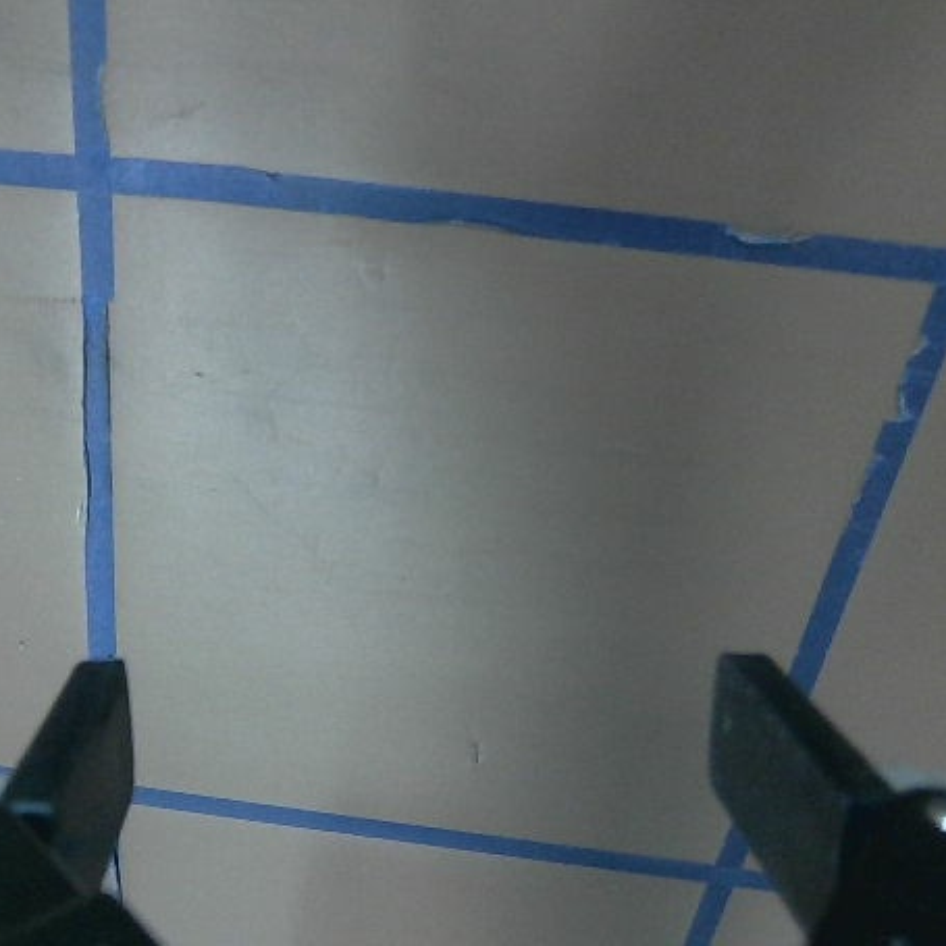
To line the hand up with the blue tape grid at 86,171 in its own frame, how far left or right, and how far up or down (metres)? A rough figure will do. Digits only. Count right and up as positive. (-0.09, 0.09)
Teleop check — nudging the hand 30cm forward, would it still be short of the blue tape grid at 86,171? No.
